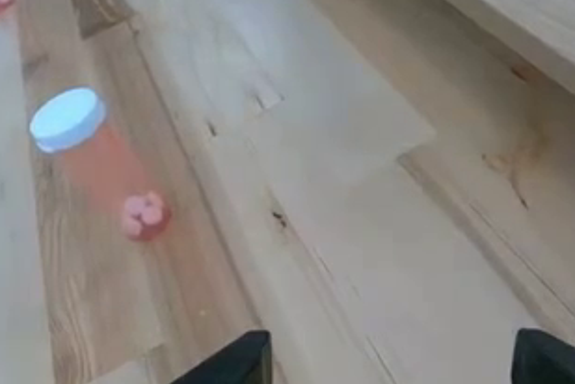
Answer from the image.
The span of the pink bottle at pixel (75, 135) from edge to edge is 1 inch.
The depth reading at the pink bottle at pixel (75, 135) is 9 inches.
